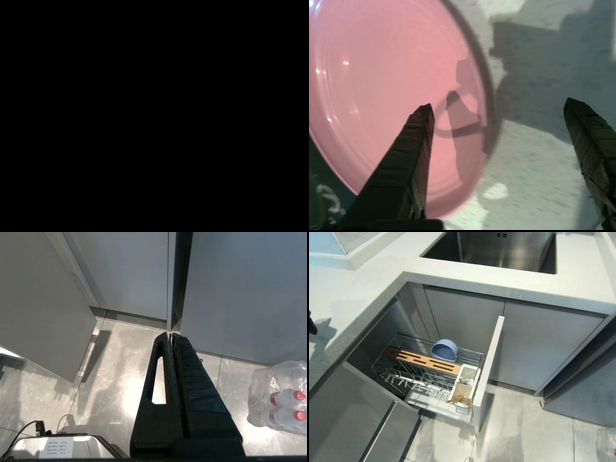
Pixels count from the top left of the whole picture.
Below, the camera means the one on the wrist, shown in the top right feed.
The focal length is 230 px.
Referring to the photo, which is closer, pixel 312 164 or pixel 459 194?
pixel 459 194

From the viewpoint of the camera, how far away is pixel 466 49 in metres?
0.14

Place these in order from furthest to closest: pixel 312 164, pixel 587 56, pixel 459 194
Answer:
pixel 312 164 > pixel 459 194 > pixel 587 56

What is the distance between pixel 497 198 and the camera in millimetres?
173

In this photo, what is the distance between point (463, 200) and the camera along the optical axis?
0.16m

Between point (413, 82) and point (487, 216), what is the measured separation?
0.406 feet

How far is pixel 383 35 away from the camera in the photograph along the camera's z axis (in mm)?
173

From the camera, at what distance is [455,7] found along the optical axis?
14.0 centimetres

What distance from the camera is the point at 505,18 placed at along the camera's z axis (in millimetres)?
127

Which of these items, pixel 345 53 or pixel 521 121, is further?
pixel 345 53

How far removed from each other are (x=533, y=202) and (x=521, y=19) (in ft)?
0.40

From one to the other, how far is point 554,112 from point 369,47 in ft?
0.49

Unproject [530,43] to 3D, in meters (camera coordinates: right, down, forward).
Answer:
(0.038, -0.040, 0.125)

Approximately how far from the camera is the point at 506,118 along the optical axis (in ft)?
0.48

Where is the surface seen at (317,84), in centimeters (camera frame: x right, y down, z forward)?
(-13.6, -2.9, 22.5)

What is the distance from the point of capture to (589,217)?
0.14 m

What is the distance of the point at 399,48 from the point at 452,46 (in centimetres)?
4.6

